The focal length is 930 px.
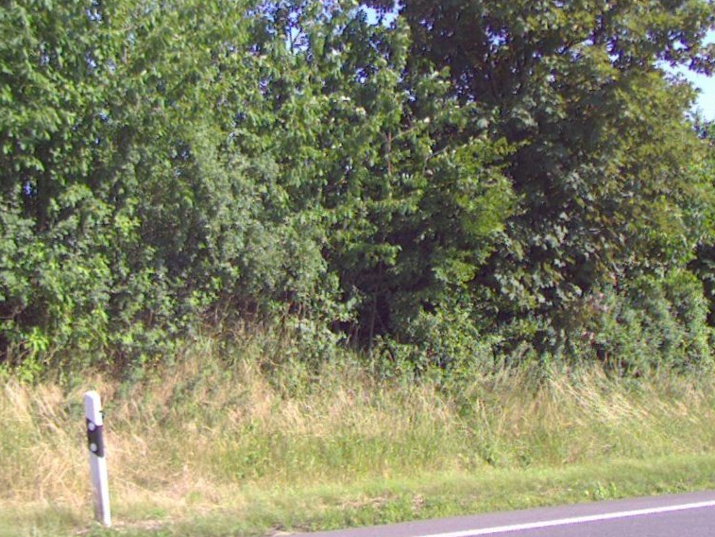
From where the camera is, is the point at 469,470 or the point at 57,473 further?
the point at 469,470

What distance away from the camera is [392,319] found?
1400 cm

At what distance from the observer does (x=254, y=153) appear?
13702 millimetres

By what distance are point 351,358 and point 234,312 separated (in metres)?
2.25

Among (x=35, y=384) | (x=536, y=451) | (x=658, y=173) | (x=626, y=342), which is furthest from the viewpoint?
(x=626, y=342)

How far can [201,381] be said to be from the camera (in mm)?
11331

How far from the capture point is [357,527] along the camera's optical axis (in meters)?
7.61

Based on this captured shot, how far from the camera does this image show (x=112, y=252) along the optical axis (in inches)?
435

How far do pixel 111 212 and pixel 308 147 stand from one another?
12.1ft

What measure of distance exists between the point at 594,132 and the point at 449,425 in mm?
5519

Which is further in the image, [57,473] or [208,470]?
[208,470]

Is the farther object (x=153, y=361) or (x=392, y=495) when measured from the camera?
(x=153, y=361)

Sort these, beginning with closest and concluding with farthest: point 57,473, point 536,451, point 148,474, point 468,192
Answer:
point 57,473
point 148,474
point 536,451
point 468,192

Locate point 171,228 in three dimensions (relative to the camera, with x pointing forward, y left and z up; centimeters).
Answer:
(1195, 242, 51)

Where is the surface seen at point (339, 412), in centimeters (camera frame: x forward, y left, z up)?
(1206, 25, -179)

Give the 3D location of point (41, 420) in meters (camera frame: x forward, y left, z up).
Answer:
(9.38, 3.34, -1.53)

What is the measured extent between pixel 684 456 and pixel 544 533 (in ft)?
19.2

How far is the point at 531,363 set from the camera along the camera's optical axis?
14.9 meters

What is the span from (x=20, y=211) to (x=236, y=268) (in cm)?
277

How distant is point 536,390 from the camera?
1476 cm

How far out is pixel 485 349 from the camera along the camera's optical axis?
49.9 feet

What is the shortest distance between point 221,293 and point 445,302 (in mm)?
3759

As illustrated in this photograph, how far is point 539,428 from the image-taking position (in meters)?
13.1
